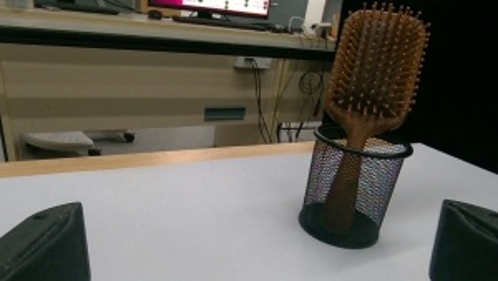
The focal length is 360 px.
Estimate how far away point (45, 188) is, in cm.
38.5
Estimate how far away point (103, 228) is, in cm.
33.0
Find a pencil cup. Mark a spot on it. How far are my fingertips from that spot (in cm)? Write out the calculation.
Where the fingertips would meet: pixel (251, 216), depth ≈ 11.4 cm
Pencil cup: pixel (354, 175), depth ≈ 31.4 cm
Forward = object depth - fingertip depth = 31.4 - 11.4 = 20.0 cm
Right of the fingertips ≈ 10.7 cm
Down from the fingertips ≈ -2.3 cm
Straight-line distance = sqrt(forward^2 + right^2 + down^2) = sqrt(20.0^2 + 10.7^2 + (-2.3)^2) = 22.8 cm
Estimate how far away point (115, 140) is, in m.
2.180
